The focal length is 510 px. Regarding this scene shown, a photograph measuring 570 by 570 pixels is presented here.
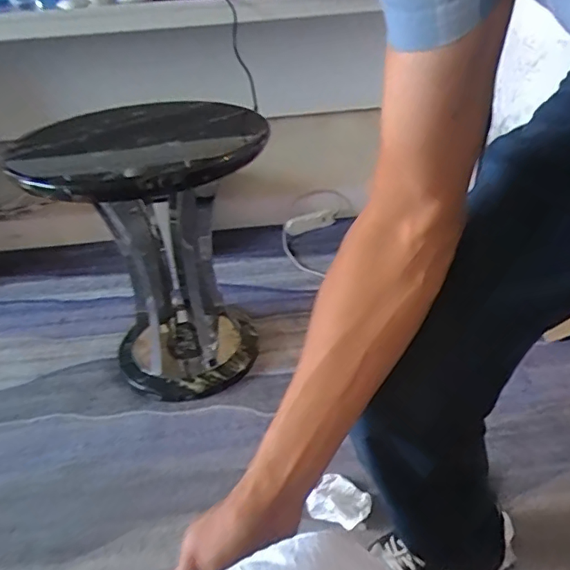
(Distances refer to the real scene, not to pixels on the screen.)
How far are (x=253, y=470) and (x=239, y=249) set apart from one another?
1302 millimetres

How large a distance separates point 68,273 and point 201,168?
3.255 feet

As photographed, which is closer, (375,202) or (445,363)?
(375,202)

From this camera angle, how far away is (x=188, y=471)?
999mm

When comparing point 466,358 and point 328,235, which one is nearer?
point 466,358

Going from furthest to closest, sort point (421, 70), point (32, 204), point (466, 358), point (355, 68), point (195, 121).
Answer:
point (32, 204) > point (355, 68) > point (195, 121) > point (466, 358) > point (421, 70)

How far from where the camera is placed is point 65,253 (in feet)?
5.830

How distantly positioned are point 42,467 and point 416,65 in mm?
1035

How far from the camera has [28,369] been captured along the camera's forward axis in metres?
1.250

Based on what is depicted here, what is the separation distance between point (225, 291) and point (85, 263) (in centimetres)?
49.4

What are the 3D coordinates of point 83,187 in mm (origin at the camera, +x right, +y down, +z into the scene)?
(-319, -154, 789)

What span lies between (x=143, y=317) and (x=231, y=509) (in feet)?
3.087

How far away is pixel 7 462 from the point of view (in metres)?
1.011

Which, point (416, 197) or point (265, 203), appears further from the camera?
point (265, 203)

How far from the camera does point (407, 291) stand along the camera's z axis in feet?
1.347

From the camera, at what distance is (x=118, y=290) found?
4.980 feet

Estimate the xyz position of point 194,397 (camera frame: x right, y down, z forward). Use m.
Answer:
(-0.210, 0.260, 1.173)

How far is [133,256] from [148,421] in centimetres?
47.8

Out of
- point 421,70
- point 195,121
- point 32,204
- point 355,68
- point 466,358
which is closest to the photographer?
point 421,70

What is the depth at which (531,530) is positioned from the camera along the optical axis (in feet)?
2.838

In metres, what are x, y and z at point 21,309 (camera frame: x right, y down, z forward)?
(-0.786, 0.072, 1.495)

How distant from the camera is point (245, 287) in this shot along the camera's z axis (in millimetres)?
1557

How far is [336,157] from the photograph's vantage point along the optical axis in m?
1.789
